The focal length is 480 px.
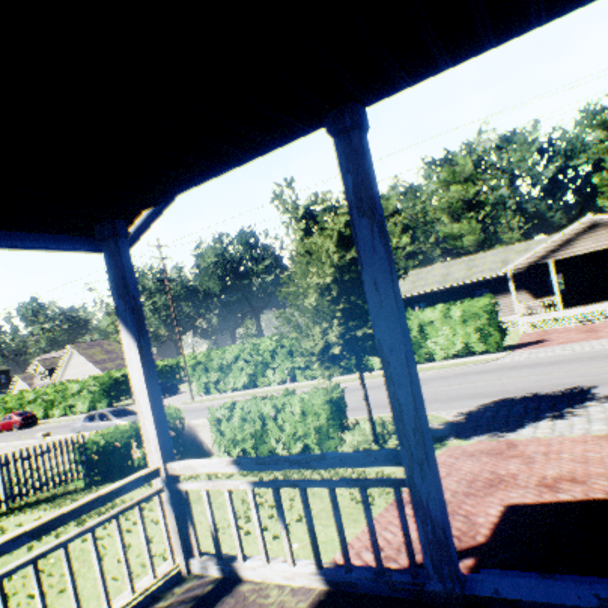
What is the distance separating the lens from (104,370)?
5498 cm

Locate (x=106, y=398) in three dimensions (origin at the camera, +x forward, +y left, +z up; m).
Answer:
(41.48, 18.00, -8.54)

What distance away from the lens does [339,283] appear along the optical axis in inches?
446

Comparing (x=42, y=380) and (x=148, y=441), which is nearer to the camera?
(x=148, y=441)

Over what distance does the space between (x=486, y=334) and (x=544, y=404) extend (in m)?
13.0

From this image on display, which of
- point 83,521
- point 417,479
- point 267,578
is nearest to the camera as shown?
point 417,479

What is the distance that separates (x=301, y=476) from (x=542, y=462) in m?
4.67

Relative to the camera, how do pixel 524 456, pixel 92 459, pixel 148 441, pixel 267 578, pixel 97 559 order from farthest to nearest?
pixel 92 459
pixel 524 456
pixel 148 441
pixel 267 578
pixel 97 559

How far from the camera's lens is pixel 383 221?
3.49 m

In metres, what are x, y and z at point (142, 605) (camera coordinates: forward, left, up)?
(3.87, 1.41, -2.63)

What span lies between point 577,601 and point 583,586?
0.60 ft

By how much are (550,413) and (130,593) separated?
12041 millimetres

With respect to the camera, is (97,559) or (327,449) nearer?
(97,559)

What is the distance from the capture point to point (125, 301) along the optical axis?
450 centimetres

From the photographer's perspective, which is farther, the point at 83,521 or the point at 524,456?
the point at 524,456

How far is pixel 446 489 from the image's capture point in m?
8.32

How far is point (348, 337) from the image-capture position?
457 inches

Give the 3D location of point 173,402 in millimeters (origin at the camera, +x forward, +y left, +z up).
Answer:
(36471, 10293, -7772)

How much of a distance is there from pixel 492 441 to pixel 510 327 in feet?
107

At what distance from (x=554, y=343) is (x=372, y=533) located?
26082mm

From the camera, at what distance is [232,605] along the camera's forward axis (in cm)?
369

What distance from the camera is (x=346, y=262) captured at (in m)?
11.4

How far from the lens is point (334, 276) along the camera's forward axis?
36.9 ft
